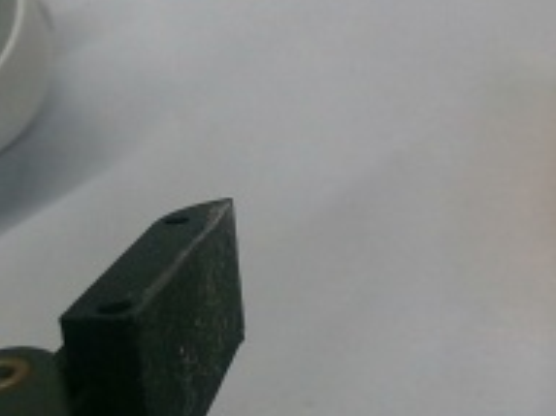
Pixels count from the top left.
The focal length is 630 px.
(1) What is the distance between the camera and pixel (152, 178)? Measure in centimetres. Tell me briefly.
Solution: About 23.8 cm.
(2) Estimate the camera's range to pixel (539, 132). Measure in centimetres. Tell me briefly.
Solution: 23.8 cm or so.
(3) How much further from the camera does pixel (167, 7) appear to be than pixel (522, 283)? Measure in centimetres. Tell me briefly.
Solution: 6.5 cm, approximately.
